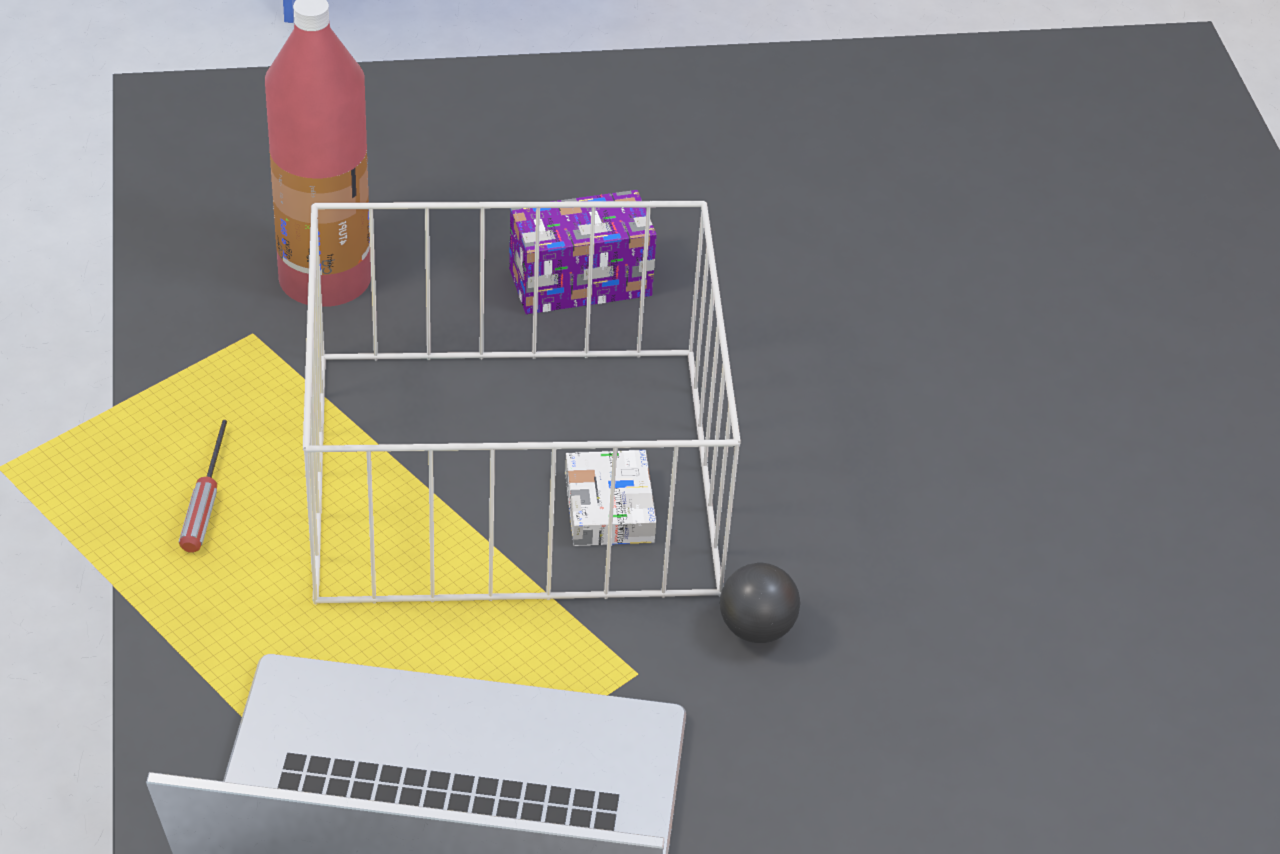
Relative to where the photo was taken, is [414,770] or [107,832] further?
[107,832]

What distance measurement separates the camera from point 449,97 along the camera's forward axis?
2548 millimetres

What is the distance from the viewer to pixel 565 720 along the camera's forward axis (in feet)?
6.427

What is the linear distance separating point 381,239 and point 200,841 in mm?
813

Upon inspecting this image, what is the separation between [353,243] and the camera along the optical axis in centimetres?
227.2

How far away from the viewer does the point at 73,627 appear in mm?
2861

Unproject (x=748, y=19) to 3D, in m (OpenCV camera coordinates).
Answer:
(0.168, -0.631, 3.793)

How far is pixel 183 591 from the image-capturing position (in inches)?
80.71

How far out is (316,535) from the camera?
2.060 meters

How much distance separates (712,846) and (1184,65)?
1.173m

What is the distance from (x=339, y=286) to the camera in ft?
7.536

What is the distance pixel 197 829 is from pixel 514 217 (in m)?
0.782

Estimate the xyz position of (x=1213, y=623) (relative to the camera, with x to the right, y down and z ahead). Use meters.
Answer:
(0.488, 0.167, 2.085)

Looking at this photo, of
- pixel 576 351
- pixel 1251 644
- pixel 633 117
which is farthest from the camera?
pixel 633 117

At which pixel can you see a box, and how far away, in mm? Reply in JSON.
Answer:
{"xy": [573, 253], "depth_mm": 2278}

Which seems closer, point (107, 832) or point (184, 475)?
point (184, 475)

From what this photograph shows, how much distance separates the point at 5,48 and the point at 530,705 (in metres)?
2.038

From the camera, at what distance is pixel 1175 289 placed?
2391 mm
